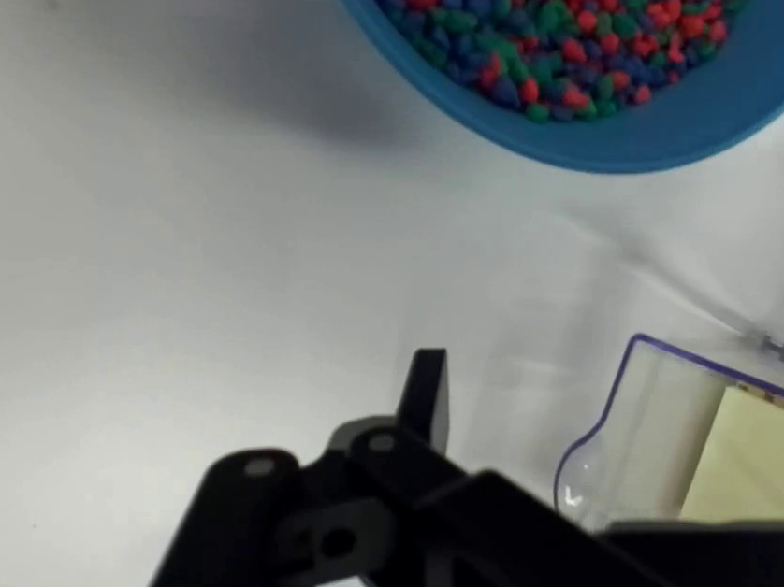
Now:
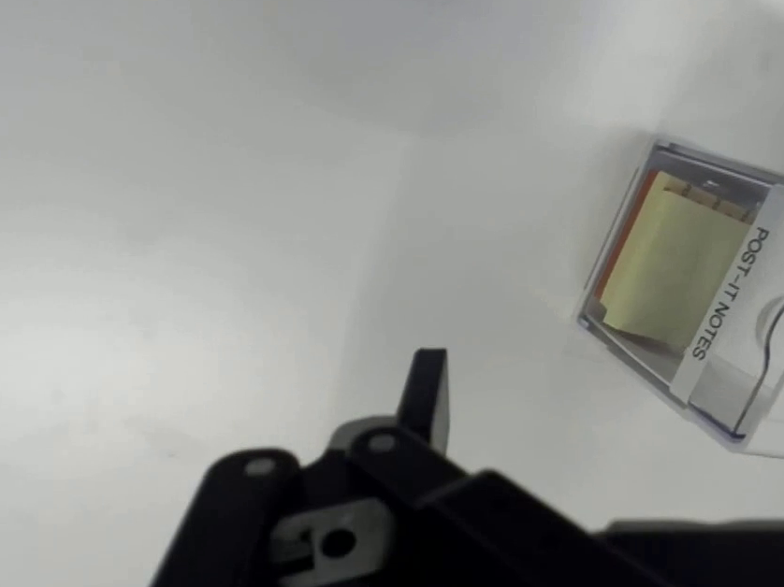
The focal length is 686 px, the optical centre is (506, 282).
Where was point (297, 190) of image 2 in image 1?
hidden
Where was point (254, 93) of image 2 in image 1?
[287, 370]
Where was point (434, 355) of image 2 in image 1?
on the gripper
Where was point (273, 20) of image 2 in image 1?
[306, 286]
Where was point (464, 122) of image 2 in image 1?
[538, 359]
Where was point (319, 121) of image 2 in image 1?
[366, 388]
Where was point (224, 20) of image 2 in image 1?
[247, 296]
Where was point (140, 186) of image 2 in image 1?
[156, 496]
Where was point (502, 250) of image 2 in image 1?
[593, 492]
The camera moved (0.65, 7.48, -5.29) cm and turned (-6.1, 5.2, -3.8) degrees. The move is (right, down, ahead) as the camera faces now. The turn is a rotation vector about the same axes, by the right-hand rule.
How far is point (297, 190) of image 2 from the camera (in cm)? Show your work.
Match in image 1: hidden, so can't triangulate
Estimated depth: about 29.4 cm
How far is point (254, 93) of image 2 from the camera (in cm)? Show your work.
Match in image 1: (287, 370)
Lens distortion: small
Corrected for the turn = (287, 370) rotated by (6.1, -5.2, 3.8) degrees = (215, 281)
Disparity in y = 281 - 93 = 188 px
Pixels from centre = 281 - 282 = -1 px
Depth = (focal length * move down - pixels from centre * move ahead) / disparity = (686 * 7.48 - (-1) * (-5.29)) / 188 = (5131.28 - 5.29) / 188 = 5125.99 / 188 = 27.3 cm
